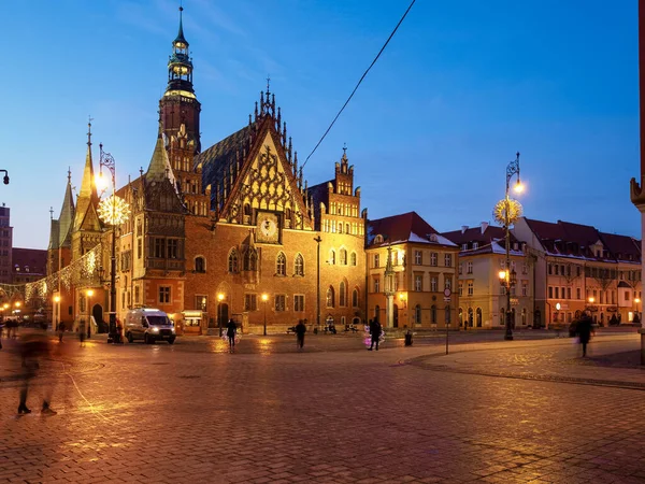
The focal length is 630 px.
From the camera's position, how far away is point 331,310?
218 feet

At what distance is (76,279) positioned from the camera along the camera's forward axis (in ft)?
213

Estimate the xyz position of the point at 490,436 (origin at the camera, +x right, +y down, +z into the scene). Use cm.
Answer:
(248, 286, 924)

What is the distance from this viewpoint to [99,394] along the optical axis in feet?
46.0

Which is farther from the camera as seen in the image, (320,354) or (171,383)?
(320,354)

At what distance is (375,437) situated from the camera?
9.10 m

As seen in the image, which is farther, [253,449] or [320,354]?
[320,354]

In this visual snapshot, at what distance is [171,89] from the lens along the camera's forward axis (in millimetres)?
77812

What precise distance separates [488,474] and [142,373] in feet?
45.3

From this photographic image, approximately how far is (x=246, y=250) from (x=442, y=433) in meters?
52.2

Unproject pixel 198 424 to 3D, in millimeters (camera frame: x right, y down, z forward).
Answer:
(-2012, 2952, 10164)

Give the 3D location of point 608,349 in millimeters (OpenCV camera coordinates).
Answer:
(13629, 5089, 29844)

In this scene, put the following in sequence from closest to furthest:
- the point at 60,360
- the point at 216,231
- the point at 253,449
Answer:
the point at 253,449, the point at 60,360, the point at 216,231

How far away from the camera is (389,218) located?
2899 inches

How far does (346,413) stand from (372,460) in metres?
3.61

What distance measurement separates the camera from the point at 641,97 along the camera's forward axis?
68.1 feet

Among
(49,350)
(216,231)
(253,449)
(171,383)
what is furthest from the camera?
(216,231)

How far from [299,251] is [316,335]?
13.7 metres

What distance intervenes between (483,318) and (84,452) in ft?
233

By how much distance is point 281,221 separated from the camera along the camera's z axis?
208ft

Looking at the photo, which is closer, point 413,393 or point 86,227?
point 413,393

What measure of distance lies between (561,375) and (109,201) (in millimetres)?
31612

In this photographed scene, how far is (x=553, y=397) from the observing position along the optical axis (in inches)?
530
